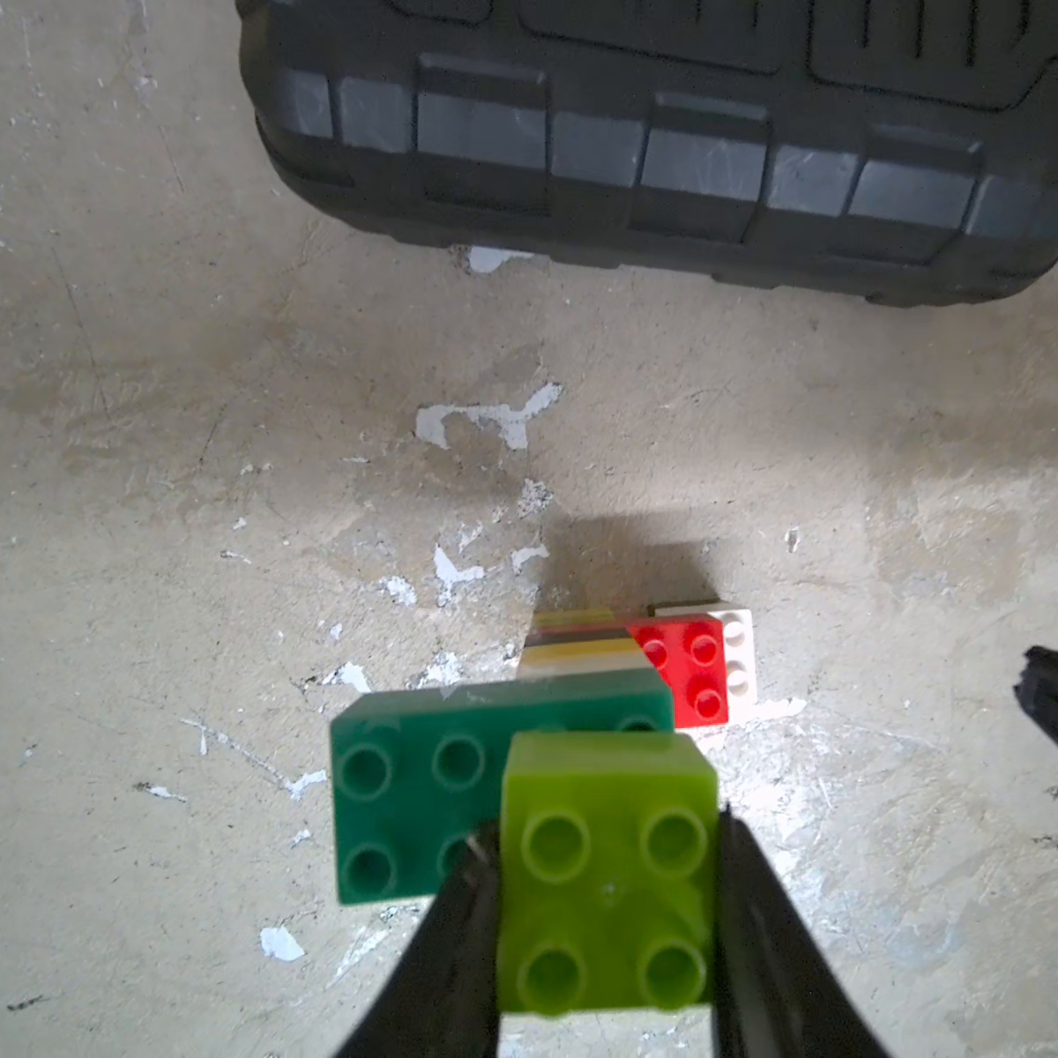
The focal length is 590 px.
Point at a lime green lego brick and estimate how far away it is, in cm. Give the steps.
Position in the image: (607, 824)
Endpoints: (502, 871), (713, 877)
Size in the image = √((713 − 502)² + (877 − 871)²) = 211 px
Real size ≈ 2.9 cm
Depth = focal length × real size ÷ size in the image = 590 × 2.9 ÷ 211 = 8.1 cm
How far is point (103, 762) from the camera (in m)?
0.227
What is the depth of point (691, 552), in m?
0.251
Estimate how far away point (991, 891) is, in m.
0.265
